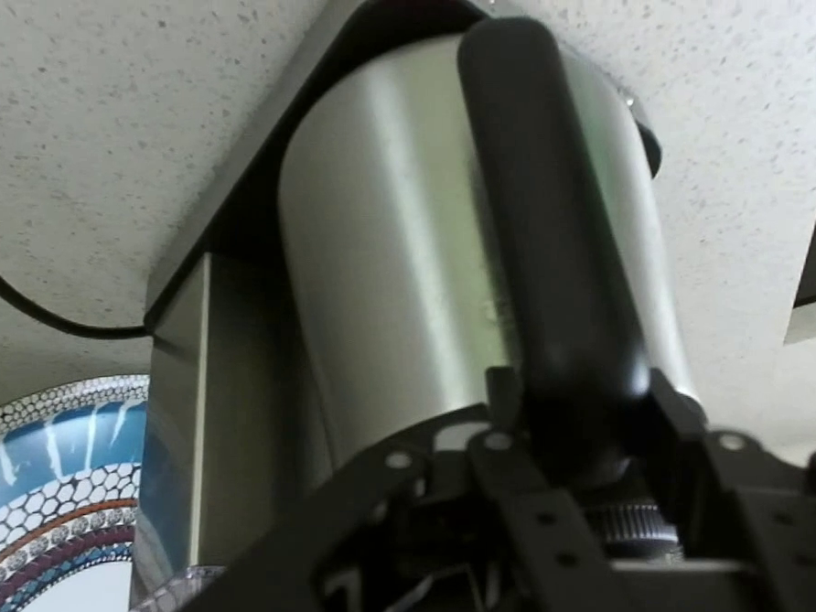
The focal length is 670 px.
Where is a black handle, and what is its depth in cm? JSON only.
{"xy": [582, 346], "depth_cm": 14.3}
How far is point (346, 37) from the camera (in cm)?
24.5
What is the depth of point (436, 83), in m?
0.203
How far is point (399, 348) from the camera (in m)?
0.183
